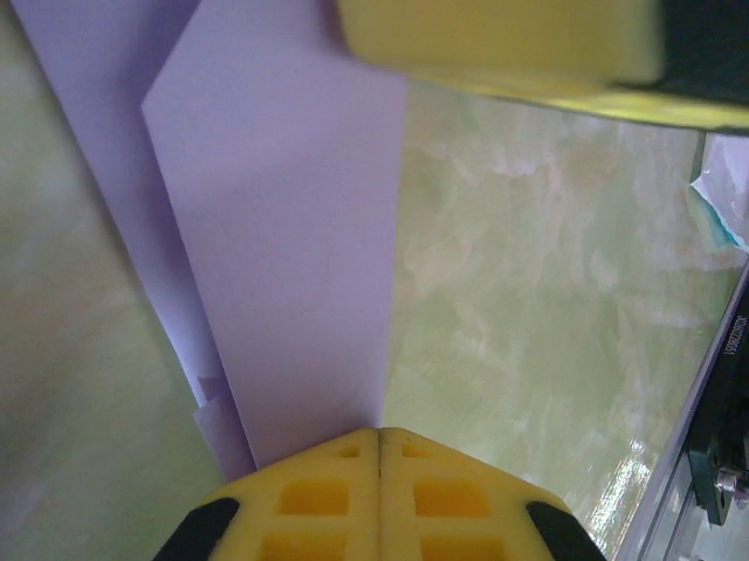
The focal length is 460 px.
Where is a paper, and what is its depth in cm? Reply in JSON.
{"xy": [274, 131], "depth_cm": 6.6}
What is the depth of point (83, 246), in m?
0.06
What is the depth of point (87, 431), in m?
0.06
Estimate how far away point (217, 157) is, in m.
0.06
